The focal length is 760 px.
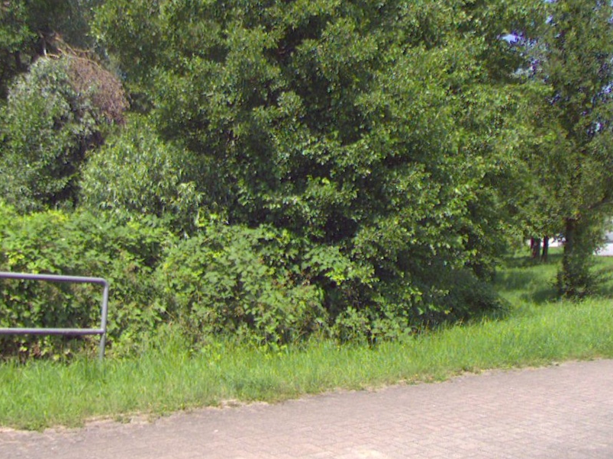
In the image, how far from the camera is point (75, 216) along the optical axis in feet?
32.1

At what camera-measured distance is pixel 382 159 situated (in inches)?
473

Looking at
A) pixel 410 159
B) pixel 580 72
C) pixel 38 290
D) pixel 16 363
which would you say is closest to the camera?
pixel 16 363

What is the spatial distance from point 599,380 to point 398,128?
15.8ft

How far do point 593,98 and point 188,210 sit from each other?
1524 centimetres

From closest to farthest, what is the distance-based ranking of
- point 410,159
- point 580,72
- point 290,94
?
1. point 290,94
2. point 410,159
3. point 580,72

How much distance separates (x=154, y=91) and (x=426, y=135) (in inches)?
164

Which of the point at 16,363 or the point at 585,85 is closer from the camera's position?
the point at 16,363

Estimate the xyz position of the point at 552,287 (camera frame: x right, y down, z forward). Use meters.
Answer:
(8.67, 2.02, 29.07)

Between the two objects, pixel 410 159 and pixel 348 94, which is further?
pixel 410 159

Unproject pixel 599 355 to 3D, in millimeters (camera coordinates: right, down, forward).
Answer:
(3385, 1446, 9585)

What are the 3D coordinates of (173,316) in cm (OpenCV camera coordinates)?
(-168, 105, 942)

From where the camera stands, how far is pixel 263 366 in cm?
666

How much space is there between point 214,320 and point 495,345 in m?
3.21

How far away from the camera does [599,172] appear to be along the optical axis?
71.6 feet

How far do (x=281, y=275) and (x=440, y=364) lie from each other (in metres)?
3.33

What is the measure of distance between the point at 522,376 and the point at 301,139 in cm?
498

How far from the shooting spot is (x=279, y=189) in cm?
1135

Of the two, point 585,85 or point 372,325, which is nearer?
point 372,325

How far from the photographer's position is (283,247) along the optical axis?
37.5 feet

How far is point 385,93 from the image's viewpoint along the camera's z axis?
11487mm

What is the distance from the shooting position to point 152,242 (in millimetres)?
10768

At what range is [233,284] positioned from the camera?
9888 mm
